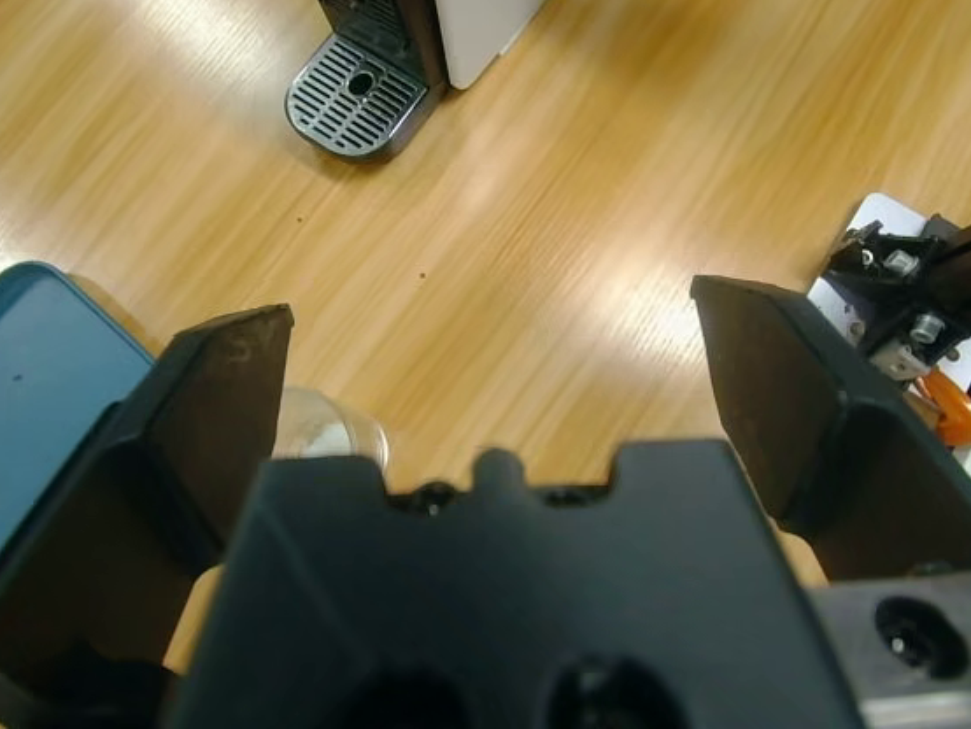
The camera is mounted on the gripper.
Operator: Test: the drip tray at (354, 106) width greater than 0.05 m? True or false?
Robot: True.
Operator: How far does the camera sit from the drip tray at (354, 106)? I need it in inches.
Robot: 13.8 in.
